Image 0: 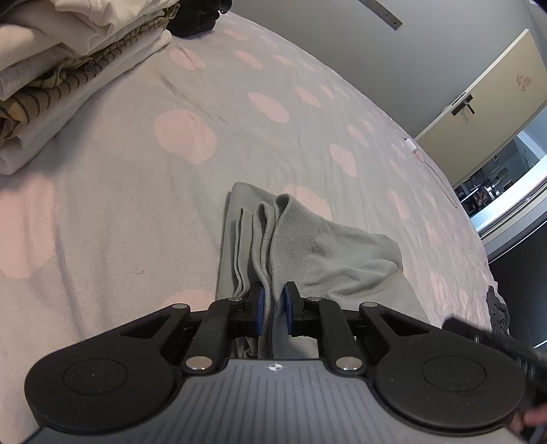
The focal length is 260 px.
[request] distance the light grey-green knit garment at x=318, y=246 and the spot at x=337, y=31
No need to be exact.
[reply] Estimated: 183 cm.
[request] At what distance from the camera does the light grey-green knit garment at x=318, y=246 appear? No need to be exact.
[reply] Close to 19 cm.
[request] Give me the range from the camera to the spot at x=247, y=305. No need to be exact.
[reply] Maybe 11 cm.
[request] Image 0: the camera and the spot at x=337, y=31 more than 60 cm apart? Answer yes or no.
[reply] Yes.
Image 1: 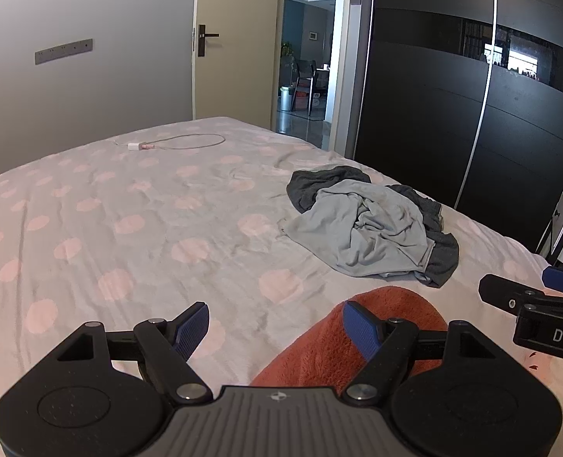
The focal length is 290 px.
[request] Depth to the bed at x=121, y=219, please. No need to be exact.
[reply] Depth: 56 cm.
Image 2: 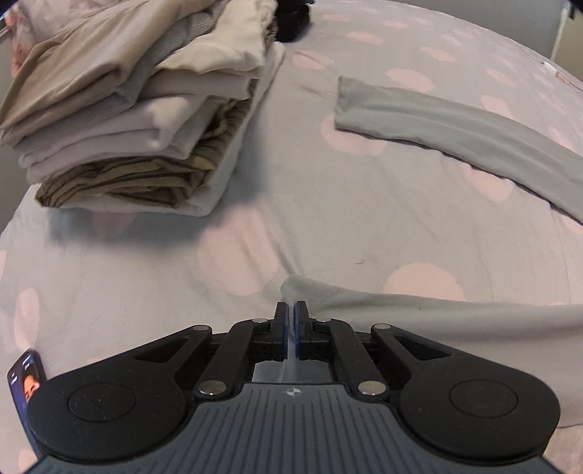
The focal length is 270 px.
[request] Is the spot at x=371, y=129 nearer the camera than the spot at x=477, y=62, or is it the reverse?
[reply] Looks like the spot at x=371, y=129.
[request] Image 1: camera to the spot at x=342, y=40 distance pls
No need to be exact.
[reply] Somewhere near 168 cm.
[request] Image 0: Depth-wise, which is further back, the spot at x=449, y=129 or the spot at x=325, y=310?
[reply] The spot at x=449, y=129 sits farther back.
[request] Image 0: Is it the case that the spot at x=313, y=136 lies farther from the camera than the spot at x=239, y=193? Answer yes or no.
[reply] Yes.
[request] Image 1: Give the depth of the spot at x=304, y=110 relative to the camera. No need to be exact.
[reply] The spot at x=304, y=110 sits about 429 cm away.
